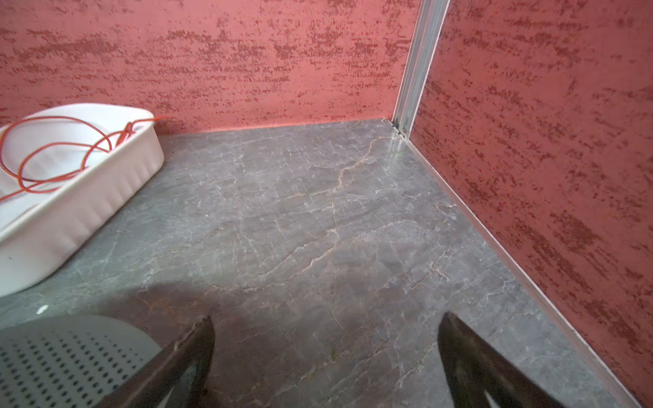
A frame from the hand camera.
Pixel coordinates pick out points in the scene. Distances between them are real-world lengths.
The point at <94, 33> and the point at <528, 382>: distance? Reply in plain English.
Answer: Just about 52.2 cm.
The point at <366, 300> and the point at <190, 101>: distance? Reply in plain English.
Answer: Just about 41.2 cm.
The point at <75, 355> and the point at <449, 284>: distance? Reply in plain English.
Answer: Just about 28.3 cm.
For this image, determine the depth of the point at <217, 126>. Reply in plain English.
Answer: About 44.1 cm from the camera.
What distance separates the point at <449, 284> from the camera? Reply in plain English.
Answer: Looks like 23.0 cm.
